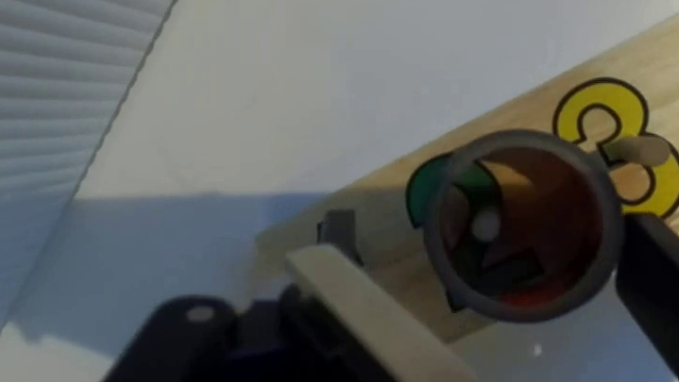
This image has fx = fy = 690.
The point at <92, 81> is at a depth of 20.3 cm.
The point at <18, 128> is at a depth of 18.7 cm.
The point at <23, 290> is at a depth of 24.0 cm.
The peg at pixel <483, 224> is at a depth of 16.8 cm.
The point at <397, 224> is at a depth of 20.0 cm.
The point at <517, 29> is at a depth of 19.4 cm.
